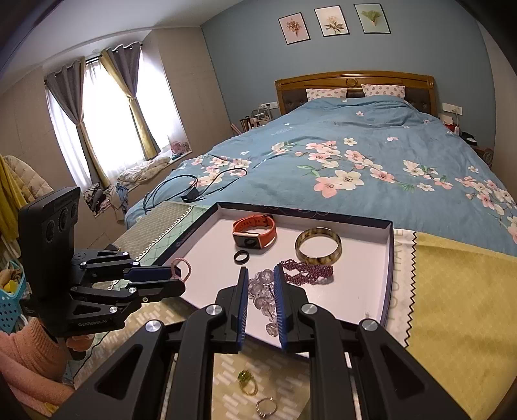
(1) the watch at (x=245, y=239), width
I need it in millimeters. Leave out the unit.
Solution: 62
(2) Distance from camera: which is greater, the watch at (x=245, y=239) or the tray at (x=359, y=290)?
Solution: watch
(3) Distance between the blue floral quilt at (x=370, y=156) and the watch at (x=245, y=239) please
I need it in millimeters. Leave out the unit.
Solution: 633
